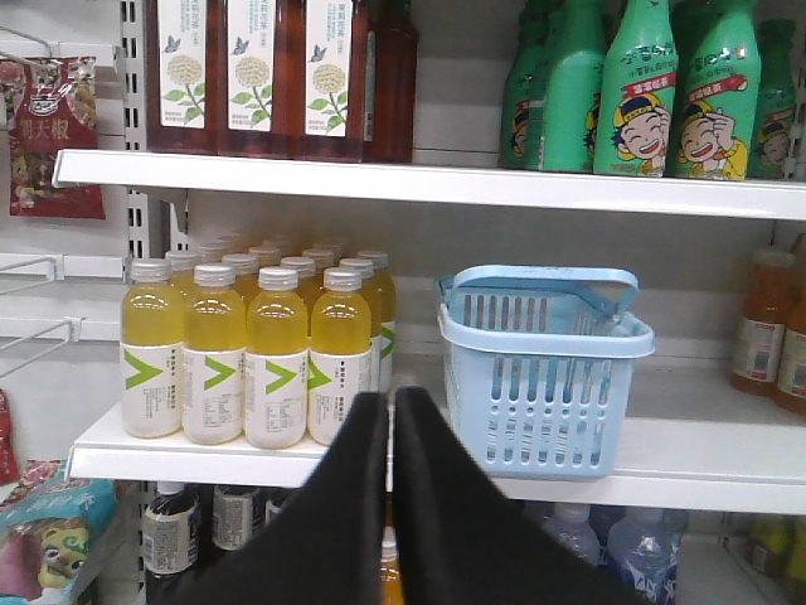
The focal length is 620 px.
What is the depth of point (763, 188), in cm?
56.7
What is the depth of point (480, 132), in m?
0.889
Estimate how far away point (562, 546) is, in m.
0.069
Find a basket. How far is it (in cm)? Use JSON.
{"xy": [542, 410], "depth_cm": 58.1}
